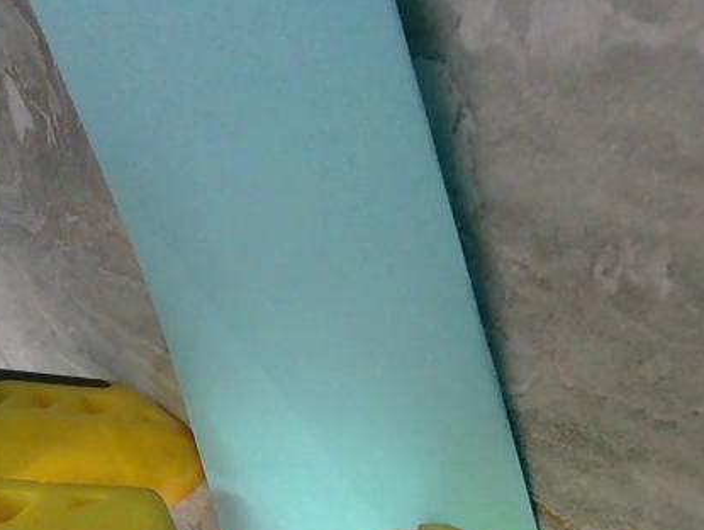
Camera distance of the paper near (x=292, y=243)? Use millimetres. Roughly 94 mm
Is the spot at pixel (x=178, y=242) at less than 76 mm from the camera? No
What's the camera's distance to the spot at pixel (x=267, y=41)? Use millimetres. Roughly 84 mm
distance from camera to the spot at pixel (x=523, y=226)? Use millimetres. Roughly 64 mm
